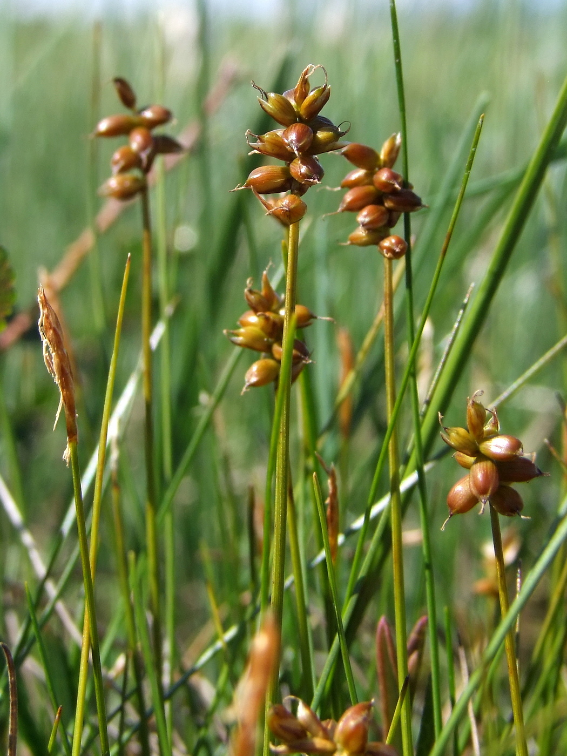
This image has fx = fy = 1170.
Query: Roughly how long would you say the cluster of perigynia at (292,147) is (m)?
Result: Approximately 0.010 m.
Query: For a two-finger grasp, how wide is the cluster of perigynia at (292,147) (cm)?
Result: The cluster of perigynia at (292,147): about 0.6 cm.
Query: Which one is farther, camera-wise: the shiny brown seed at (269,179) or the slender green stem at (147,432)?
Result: The farther one is the slender green stem.
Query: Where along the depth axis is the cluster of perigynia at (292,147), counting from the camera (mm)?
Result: It's about 73 mm away.
